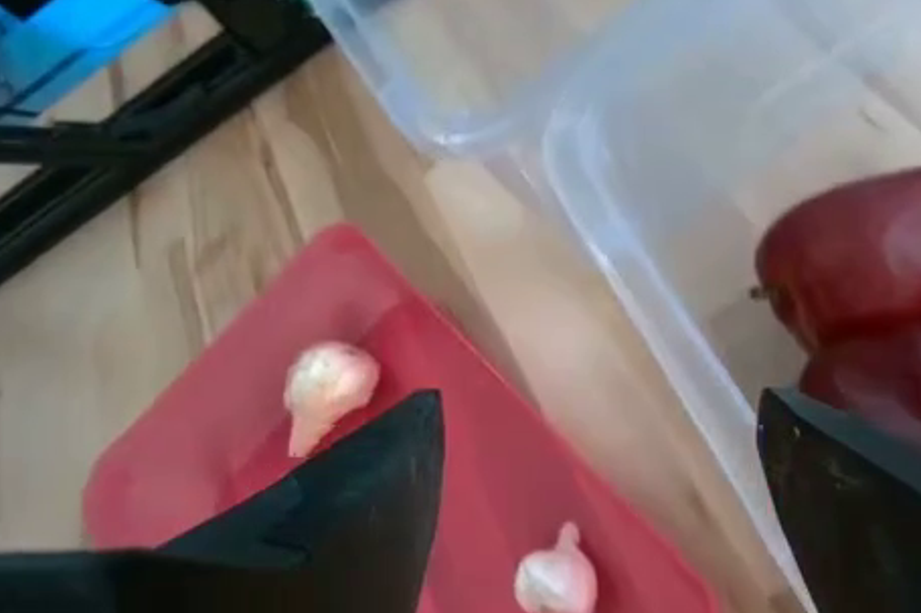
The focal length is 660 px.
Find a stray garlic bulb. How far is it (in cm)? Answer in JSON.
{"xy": [555, 583], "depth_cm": 26.5}
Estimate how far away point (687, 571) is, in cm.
27.0
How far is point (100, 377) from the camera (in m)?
0.446
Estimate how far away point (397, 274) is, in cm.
36.6
